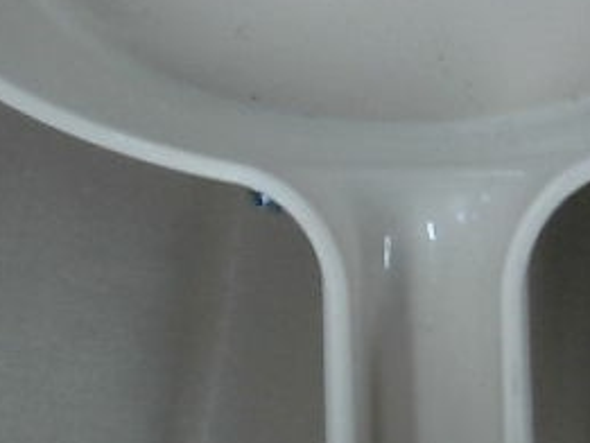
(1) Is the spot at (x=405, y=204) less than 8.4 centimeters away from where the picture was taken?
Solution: no
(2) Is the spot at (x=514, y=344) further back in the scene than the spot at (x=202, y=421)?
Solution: no
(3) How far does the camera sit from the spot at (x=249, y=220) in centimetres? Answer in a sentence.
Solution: The z-distance from the camera to the spot at (x=249, y=220) is 24.5 centimeters.
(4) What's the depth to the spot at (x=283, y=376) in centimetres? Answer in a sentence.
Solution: Looking through the camera, the spot at (x=283, y=376) is about 24.6 centimeters away.
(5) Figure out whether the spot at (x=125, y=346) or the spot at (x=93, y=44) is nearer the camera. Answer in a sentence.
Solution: In this photo, of the spot at (x=93, y=44) and the spot at (x=125, y=346), the one closer to the camera is the spot at (x=93, y=44).
